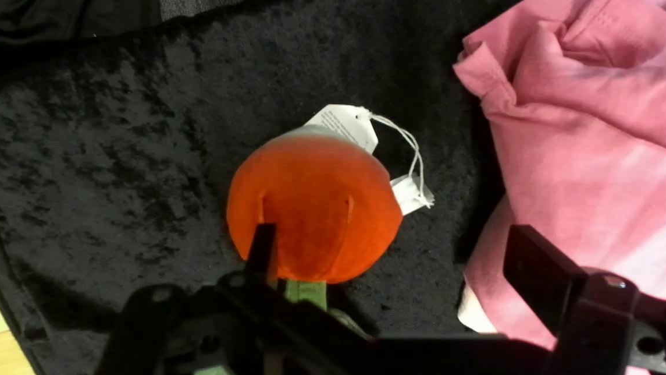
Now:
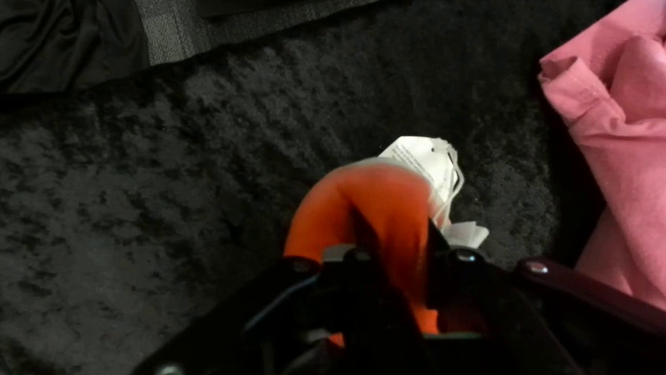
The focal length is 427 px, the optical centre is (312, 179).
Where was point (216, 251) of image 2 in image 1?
[178, 196]
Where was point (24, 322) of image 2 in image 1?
[27, 245]
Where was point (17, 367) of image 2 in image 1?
[24, 279]
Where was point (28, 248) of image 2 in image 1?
[26, 187]
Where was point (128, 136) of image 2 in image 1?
[100, 98]
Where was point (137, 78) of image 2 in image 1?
[105, 48]
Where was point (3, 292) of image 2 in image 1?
[9, 220]
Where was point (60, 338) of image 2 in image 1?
[57, 258]
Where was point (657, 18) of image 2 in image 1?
[567, 6]
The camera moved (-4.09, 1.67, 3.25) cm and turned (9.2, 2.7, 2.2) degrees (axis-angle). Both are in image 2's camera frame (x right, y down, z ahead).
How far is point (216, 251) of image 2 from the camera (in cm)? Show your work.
Match in image 1: (178, 196)
Lens distortion: small
With the camera's turn undone = (178, 196) rotated by (-9.2, -2.7, -2.2) degrees = (155, 272)
Parallax in x = 155 - 216 = -61 px
Pixels from centre = 155 - 312 = -157 px
Depth = (focal length * move right - pixels from centre * move ahead) / parallax = (427 * (-4.09) - (-157) * 3.25) / (-61) = (-1746.43 - (-510.25)) / (-61) = -1236.18 / (-61) = 20.3 cm
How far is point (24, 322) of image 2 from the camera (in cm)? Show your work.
Match in image 1: (27, 245)
Lens distortion: small
With the camera's turn undone = (27, 245) rotated by (-9.2, -2.7, -2.2) degrees = (-12, 334)
Parallax in x = -12 - 24 = -36 px
Pixels from centre = -12 - 312 = -324 px
Depth = (focal length * move right - pixels from centre * move ahead) / parallax = (427 * (-4.09) - (-324) * 3.25) / (-36) = (-1746.43 - (-1053)) / (-36) = -693.43 / (-36) = 19.3 cm
